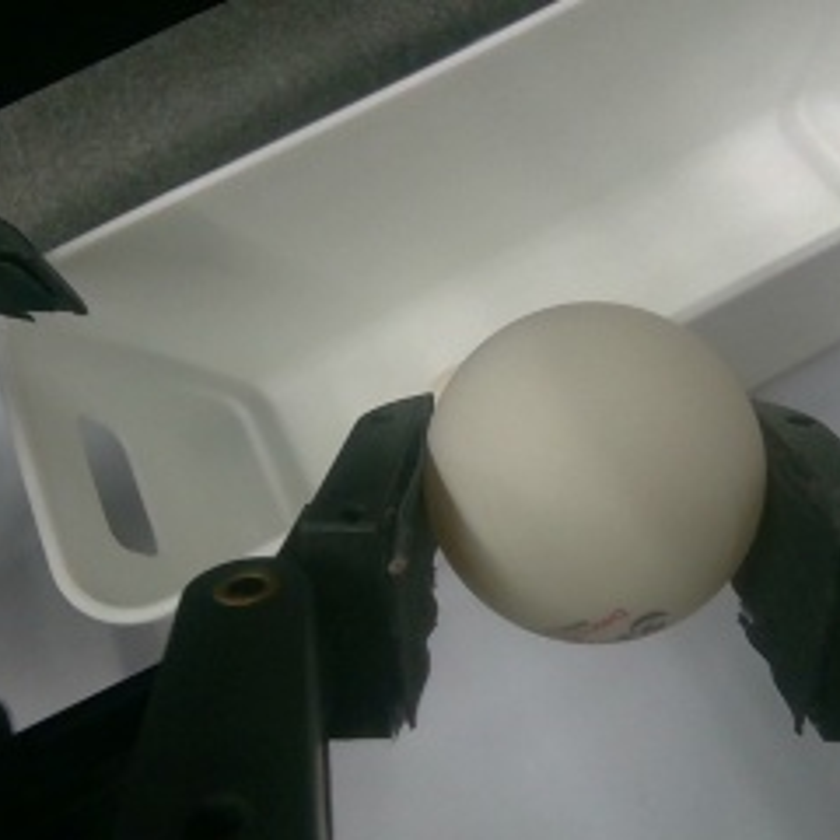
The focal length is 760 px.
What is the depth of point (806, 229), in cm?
26.8
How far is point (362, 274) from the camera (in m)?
0.249
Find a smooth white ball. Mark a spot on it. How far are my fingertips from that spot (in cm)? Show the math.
Where the fingertips would meet: at (566, 463), depth ≈ 11.2 cm
Smooth white ball: at (596, 470), depth ≈ 8.1 cm
Forward = object depth − fingertip depth = 8.1 − 11.2 = -3.1 cm
Right of the fingertips ≈ 0.1 cm
Down from the fingertips ≈ -0.1 cm
Total distance = √(forward² + right² + down²) = √((-3.1)² + 0.1² + (-0.1)²) = 3.1 cm
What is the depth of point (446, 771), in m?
0.224
